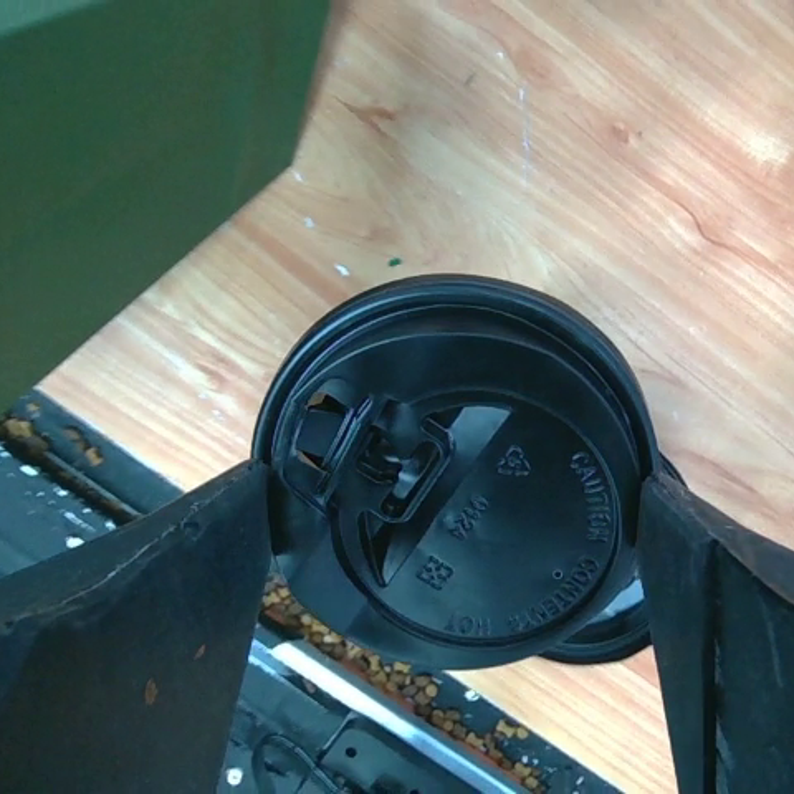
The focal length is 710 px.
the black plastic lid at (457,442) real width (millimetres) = 77
